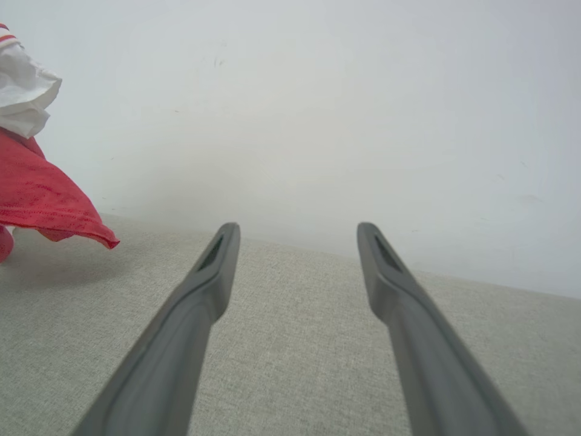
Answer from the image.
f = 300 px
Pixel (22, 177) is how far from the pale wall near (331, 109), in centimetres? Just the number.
41.7

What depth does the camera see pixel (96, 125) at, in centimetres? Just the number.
67.6

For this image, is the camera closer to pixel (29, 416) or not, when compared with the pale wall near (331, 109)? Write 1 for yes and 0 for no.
1

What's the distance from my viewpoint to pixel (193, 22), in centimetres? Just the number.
51.7

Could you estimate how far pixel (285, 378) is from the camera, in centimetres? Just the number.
21.9

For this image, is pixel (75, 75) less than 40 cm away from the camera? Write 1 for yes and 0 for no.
0

